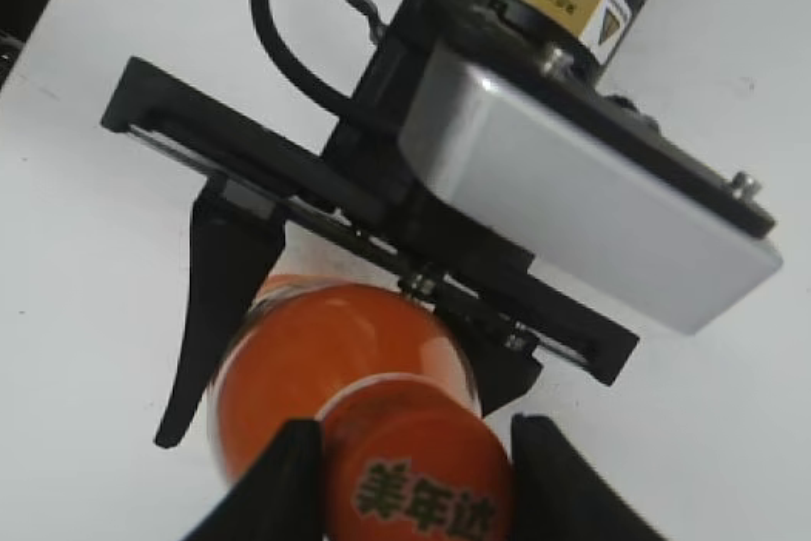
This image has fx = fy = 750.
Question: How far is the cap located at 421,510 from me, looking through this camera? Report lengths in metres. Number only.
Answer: 0.109

